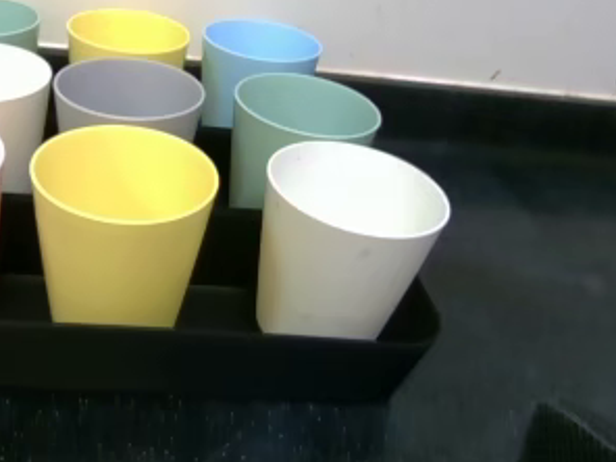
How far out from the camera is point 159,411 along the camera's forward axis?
28.3 cm

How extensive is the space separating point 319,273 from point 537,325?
6.84 inches

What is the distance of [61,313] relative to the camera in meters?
0.279

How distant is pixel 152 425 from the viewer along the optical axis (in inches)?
10.88

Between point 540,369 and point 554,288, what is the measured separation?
85 millimetres

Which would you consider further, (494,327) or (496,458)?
(494,327)

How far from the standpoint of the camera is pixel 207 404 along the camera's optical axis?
0.293 meters

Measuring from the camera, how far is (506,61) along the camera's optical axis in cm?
56.5

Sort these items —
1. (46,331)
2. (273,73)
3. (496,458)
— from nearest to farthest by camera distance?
(46,331)
(496,458)
(273,73)

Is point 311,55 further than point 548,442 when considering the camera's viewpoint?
Yes

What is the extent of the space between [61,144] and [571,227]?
37.3cm

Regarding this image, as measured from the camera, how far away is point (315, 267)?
0.282 metres

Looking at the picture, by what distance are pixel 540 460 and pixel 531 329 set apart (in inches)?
12.62

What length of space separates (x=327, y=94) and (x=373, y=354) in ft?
0.549

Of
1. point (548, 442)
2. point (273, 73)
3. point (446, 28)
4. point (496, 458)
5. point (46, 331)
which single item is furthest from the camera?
point (446, 28)

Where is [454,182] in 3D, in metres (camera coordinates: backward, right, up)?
(-0.529, 0.104, 0.036)

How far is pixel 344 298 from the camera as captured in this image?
28.9 centimetres

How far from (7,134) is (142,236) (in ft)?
0.379

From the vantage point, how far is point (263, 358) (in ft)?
0.932

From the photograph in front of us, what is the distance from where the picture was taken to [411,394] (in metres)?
0.333

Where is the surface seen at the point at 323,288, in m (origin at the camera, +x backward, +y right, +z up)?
(-0.287, 0.005, -0.024)

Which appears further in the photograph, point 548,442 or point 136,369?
point 136,369

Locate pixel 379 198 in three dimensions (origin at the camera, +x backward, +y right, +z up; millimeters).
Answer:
(-326, 31, 15)
